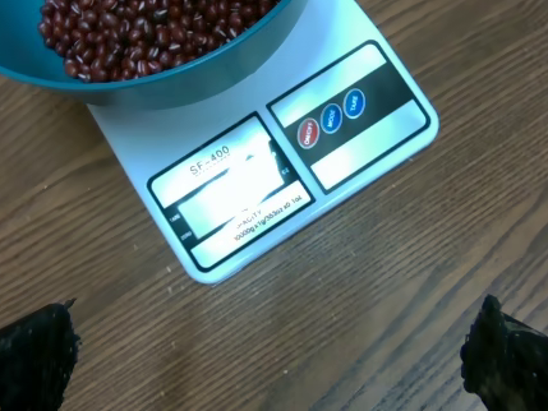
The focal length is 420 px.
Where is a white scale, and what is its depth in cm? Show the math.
Pixel: (244, 161)
Edge pixels: (145, 201), (388, 46)
Span in the image = sqrt((388 - 145)^2 + (201 - 46)^2) = 288 px
Physical span ≈ 15.0 cm
Distance from the camera = focal length * physical span / span in the image = 420 * 15.0 / 288 = 21.9 cm
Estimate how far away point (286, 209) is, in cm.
20.9
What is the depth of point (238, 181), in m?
0.21
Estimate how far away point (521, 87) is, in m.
0.23
